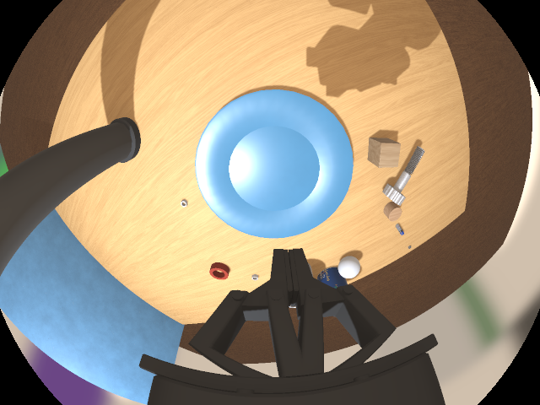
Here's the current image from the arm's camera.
[request] Which one's further back, the ball @ (348, 267) or the plate @ (273, 164)?
[reply] the ball
[request] what depth is the cylinder @ (392, 211) at
[reply] 12.4in
[request] How far off is the battery @ (399, 229) from whoever took this picture?
[reply] 14.3in
[request] Is the spot at pixel (235, 283) more in the foreground than the spot at pixel (380, 94)? Reply YES or NO.
[reply] NO
[request] Is the cube @ (383, 152) out past 4in from the camera? Reply YES or NO.
[reply] YES
[request] Is the spot at pixel (396, 106) less than 6in away from where the picture was taken? Reply YES or NO.
[reply] NO
[request] i need the depth for the bolt @ (403, 178)
[reply] 10.8in
[request] For this image, determine the depth of the spot at pixel (267, 249).
[reply] 15.6in
